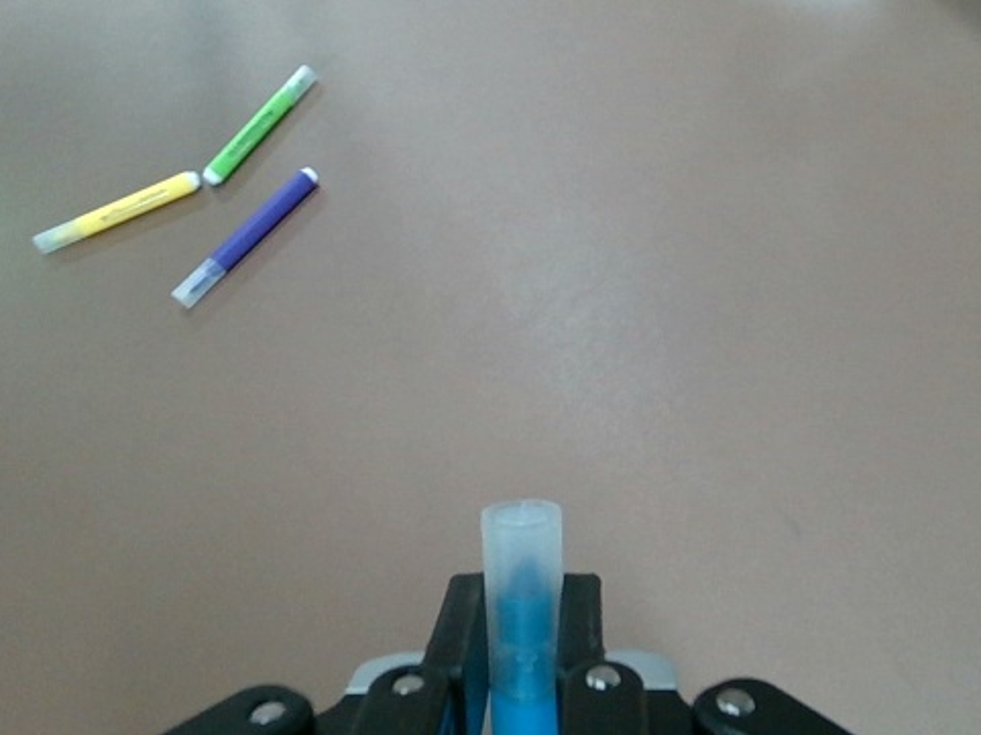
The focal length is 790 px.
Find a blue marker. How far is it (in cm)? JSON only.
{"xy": [302, 184], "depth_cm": 57.1}
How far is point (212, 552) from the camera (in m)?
0.419
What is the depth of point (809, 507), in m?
0.367
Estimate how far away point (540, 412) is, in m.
0.428
